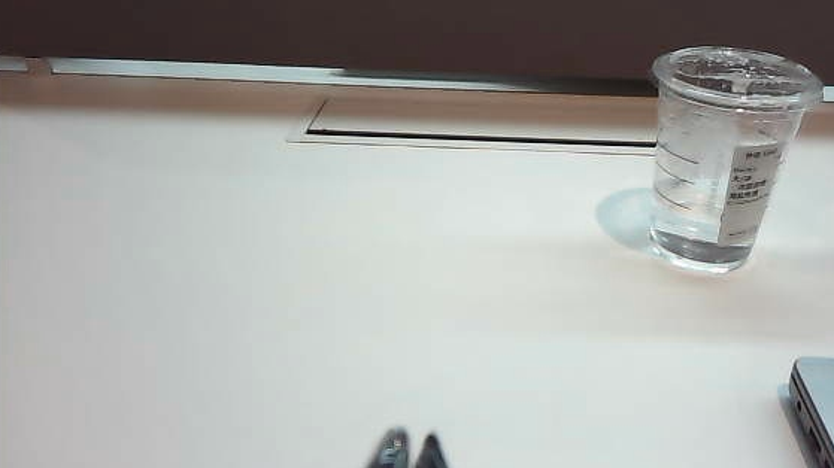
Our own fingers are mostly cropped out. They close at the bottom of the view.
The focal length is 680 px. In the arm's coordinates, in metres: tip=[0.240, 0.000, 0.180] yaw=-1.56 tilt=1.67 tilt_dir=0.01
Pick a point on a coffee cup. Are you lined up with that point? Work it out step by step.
Coffee cup: pixel (728, 166)
Where the gripper would land, going straight down: below the image
Error right in the image ≈ 0.150 m
Error up in the image ≈ 0.291 m
Image right, in the arm's axes = (cos(yaw), sin(yaw)) = (cos(-1.56), sin(-1.56)) = (0.011, -1.000)
Image up, in the arm's axes = (-sin(yaw), cos(yaw)) = (1.000, 0.011)
Move = error right * image right + error up * image up = 0.150 * (0.011, -1.000) + 0.291 * (1.000, 0.011) = (0.293, -0.147) m
New position = tip + move = (0.240, 0.000) + (0.293, -0.147) = (0.533, -0.147) m
Length of the move = sqrt(0.293^2 + (-0.147)^2) = 0.328 m
Lined up (within 0.02 m)? 0.328 >= 0.02, so no
